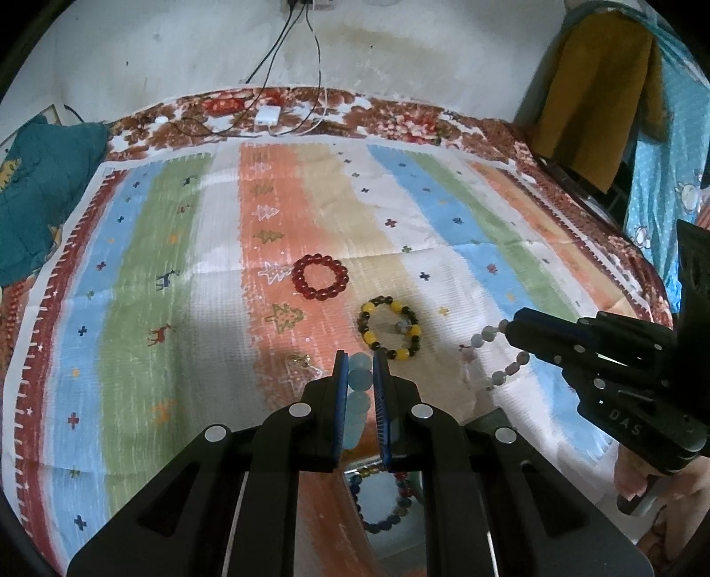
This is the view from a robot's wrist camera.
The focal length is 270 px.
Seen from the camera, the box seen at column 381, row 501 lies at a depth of 18.1 centimeters.
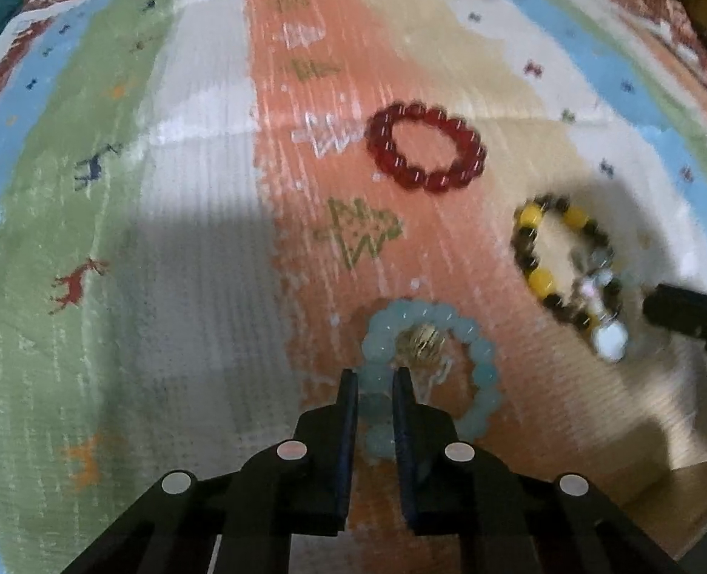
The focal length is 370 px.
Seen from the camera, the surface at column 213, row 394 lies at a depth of 13.4 centimeters.
